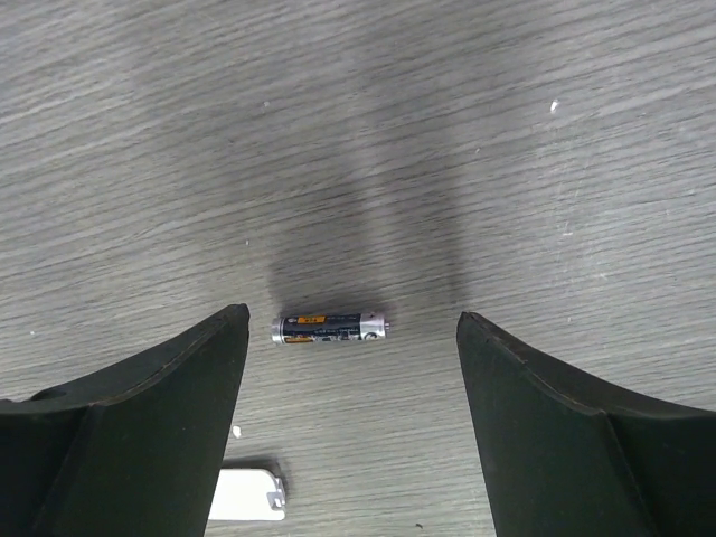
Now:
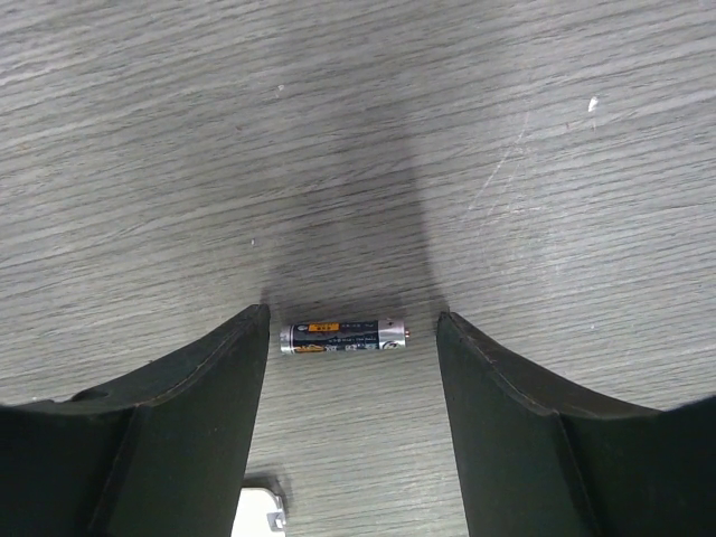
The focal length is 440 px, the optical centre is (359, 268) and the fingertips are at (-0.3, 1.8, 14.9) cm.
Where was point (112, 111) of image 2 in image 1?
[124, 130]
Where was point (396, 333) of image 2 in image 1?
[376, 325]
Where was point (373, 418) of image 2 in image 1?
[362, 407]
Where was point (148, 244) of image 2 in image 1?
[157, 246]
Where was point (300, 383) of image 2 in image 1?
[294, 371]
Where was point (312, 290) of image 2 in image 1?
[301, 285]
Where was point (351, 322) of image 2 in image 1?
[336, 315]
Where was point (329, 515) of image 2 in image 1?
[326, 498]
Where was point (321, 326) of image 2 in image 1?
[309, 318]
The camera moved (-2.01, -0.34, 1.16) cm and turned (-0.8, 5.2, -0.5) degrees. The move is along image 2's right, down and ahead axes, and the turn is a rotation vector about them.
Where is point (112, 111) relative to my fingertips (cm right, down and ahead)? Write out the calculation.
In image 1: (124, 130)
Lens distortion: small
Corrected for the turn = (124, 130) rotated by (0.8, -5.2, 0.5) degrees = (70, 113)
Shift in x = 70 - 112 = -42 px
Pixels from centre = 70 - 359 = -289 px
Depth = (focal length * move right - pixels from centre * move ahead) / shift = (440 * (-2.01) - (-289) * 1.16) / (-42) = (-884.4 - (-335.24)) / (-42) = -549.16 / (-42) = 13.1 cm
Right of the camera = (x - centre x) * depth / focal length = (112 - 359) * 13.1 / 440 = -7.4 cm
Down from the camera = (y - centre y) * depth / focal length = (111 - 268) * 13.1 / 440 = -4.7 cm
Offset = (right, down, depth) - fingertips = (-7.4, -4.7, 13.1) - (-0.3, 1.8, 14.9) = (-7.1, -6.5, -1.8) cm
Between the fingers? no
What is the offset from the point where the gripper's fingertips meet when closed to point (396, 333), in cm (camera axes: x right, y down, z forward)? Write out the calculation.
In image 1: (376, 325)
Lens distortion: small
Corrected for the turn = (376, 325) rotated by (0.8, -5.2, 0.5) degrees = (336, 319)
Shift in x = 336 - 396 = -60 px
Pixels from centre = 336 - 359 = -23 px
Depth = (focal length * move right - pixels from centre * move ahead) / shift = (440 * (-2.01) - (-23) * 1.16) / (-60) = (-884.4 - (-26.68)) / (-60) = -857.72 / (-60) = 14.3 cm
Right of the camera = (x - centre x) * depth / focal length = (396 - 359) * 14.3 / 440 = 1.2 cm
Down from the camera = (y - centre y) * depth / focal length = (333 - 268) * 14.3 / 440 = 2.1 cm
Offset = (right, down, depth) - fingertips = (1.2, 2.1, 14.3) - (-0.3, 1.8, 14.9) = (1.5, 0.3, -0.6) cm
Between the fingers? yes
